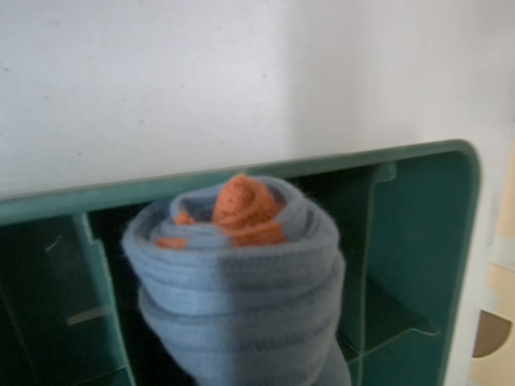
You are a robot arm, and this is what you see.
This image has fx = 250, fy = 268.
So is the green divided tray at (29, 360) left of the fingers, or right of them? left
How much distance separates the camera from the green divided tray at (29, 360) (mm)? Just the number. 139
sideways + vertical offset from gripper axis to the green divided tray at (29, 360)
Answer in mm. left: 124; down: 41
